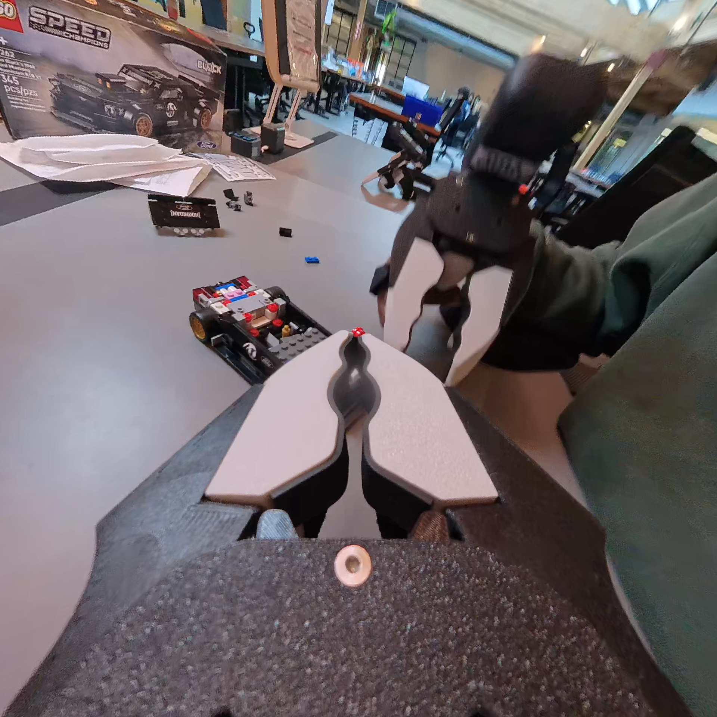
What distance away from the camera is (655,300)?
28.3 cm

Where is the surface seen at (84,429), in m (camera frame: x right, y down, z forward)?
(-0.150, 0.039, 0.164)

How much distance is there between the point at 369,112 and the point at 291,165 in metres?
2.134

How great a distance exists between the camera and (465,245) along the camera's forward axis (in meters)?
0.211

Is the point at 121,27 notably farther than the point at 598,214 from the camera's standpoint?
No

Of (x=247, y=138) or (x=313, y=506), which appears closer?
(x=313, y=506)

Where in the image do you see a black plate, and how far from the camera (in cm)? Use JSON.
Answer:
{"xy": [184, 211], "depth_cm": 32.1}

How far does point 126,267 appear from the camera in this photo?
265 mm

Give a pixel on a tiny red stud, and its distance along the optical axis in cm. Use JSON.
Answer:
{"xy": [357, 331], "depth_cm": 12.7}

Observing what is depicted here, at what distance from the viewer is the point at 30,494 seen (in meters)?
0.138

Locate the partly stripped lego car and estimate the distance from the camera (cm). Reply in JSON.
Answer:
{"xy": [248, 322], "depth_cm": 23.0}

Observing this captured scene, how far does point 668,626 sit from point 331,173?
41.07 inches

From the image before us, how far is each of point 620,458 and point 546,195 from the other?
12.214ft

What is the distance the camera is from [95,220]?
30.0 centimetres

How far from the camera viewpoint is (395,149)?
233.2 cm

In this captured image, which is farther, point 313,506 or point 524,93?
point 524,93

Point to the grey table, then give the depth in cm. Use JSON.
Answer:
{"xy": [97, 388], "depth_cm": 18.2}

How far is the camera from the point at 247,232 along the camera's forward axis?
0.375 metres

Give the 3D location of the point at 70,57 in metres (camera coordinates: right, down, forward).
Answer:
(-0.334, -0.349, 0.349)

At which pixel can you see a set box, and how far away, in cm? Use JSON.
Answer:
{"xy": [108, 77], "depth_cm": 38.0}

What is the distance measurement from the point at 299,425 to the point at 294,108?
4.398ft

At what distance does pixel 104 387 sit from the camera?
0.184 m
